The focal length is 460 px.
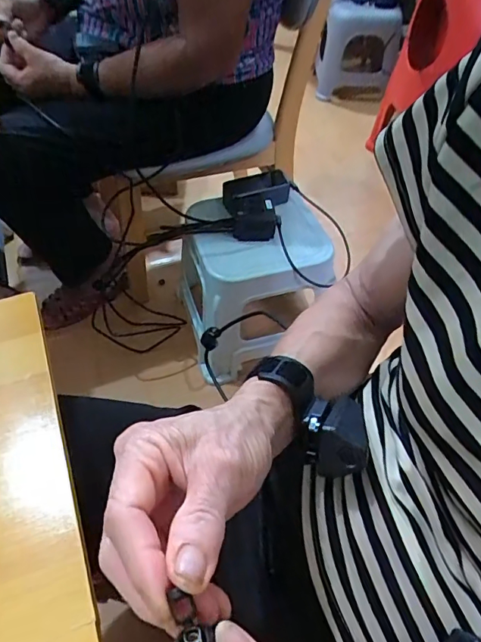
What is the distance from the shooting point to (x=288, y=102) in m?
0.917

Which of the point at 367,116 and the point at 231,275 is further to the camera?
the point at 367,116

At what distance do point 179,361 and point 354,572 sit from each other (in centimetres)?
75.4

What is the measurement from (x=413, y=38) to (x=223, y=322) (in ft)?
3.415

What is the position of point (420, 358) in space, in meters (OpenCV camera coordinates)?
(0.098, 0.021, 0.250)

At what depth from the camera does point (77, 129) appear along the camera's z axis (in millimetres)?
784

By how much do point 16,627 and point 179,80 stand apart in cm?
77.0

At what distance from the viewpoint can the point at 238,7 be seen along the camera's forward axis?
2.197 feet

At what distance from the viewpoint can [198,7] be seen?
24.49 inches

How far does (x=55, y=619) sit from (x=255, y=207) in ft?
2.412

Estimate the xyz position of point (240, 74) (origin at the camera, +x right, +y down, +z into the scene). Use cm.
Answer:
(0.0, -41.6, 77.4)

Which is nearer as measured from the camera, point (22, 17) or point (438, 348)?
point (438, 348)

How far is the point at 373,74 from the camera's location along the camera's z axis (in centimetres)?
189.8

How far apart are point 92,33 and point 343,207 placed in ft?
3.111

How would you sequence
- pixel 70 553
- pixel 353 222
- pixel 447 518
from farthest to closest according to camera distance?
pixel 353 222 → pixel 70 553 → pixel 447 518

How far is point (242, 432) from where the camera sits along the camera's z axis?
24.5 cm

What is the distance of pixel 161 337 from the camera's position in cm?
101.8

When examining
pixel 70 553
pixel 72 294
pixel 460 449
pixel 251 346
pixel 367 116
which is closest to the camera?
pixel 460 449

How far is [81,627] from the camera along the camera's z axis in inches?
10.76

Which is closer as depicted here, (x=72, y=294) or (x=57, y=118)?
(x=57, y=118)

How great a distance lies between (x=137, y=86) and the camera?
28.56 inches

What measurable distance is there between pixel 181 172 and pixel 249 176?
0.161m

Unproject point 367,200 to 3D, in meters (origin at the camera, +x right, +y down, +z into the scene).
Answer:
(0.411, -0.390, 1.482)
